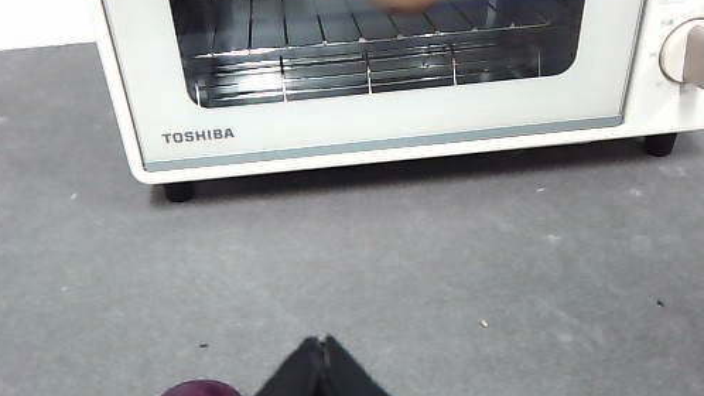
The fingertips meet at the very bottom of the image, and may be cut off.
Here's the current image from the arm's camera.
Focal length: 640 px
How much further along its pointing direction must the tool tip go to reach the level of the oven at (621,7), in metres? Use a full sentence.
Along where the gripper points, the separation between its tips and the oven at (621,7) is 0.268 m.
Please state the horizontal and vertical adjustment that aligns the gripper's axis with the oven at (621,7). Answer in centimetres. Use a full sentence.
The sideways and vertical offset from the gripper's axis to the oven at (621,7) is 16.4 cm right and 6.1 cm up.
